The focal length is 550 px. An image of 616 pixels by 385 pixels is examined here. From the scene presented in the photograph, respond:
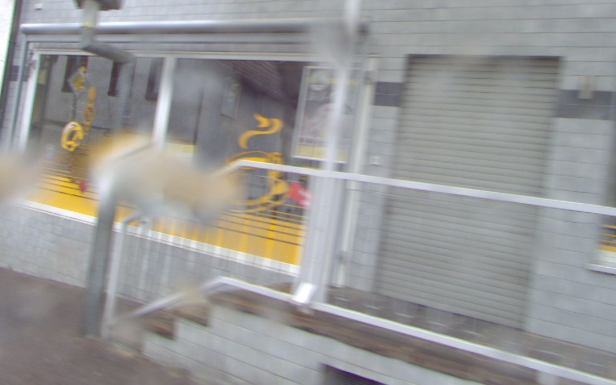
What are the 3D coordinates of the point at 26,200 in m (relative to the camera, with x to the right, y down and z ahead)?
(-3.70, 0.11, 7.10)

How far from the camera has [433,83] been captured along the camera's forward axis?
15.7 feet

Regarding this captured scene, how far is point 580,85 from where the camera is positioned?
13.6ft

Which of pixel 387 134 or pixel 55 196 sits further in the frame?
pixel 55 196

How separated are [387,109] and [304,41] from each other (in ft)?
3.33

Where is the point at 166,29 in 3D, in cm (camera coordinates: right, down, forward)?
(-153, -169, 581)

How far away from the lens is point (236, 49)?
565 cm

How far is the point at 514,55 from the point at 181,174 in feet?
11.6

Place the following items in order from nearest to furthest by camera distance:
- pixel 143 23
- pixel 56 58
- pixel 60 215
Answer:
pixel 143 23
pixel 60 215
pixel 56 58

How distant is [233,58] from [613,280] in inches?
155

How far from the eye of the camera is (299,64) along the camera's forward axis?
18.2 feet

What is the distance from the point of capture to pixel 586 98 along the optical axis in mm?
3928

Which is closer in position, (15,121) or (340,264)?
(340,264)

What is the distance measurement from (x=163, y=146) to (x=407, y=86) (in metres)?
2.81

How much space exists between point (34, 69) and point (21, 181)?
1452 mm

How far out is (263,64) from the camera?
5836mm

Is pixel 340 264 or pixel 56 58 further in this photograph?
pixel 56 58

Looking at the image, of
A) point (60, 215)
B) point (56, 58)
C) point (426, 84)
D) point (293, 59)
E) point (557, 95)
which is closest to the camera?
point (557, 95)

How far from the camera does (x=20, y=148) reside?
725cm

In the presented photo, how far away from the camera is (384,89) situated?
4871 millimetres

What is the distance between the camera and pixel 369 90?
498 cm

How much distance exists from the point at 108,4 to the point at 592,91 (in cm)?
373

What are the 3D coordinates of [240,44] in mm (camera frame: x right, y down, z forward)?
(-676, -1435, 5451)
